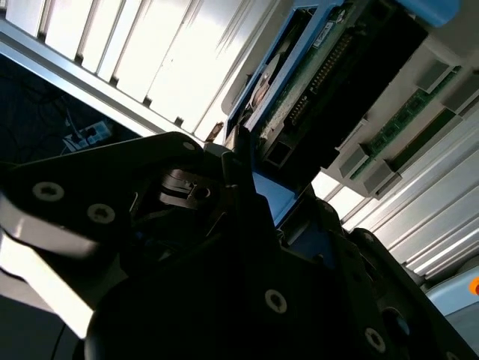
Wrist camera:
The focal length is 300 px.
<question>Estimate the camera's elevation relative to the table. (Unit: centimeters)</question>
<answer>31.0</answer>
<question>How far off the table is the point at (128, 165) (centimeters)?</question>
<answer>23.5</answer>
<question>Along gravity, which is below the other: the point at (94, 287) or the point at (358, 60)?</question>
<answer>point at (358, 60)</answer>
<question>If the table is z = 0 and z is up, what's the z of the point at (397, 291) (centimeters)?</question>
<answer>23.7</answer>
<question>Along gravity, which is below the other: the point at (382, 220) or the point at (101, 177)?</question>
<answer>point at (382, 220)</answer>
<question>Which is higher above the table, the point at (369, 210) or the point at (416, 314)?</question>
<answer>point at (416, 314)</answer>
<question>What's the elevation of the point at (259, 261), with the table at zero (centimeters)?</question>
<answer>25.7</answer>
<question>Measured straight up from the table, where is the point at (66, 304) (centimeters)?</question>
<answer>27.2</answer>
